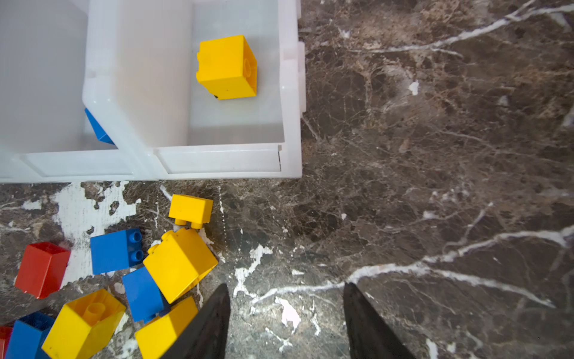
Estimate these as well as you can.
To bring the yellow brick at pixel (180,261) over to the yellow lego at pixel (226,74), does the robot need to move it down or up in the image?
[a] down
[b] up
b
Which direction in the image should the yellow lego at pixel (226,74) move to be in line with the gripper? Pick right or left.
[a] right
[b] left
a
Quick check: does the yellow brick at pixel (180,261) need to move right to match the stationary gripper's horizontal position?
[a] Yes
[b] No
a
